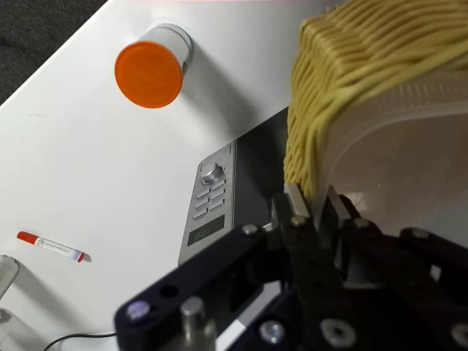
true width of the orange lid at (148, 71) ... 7.6 centimeters
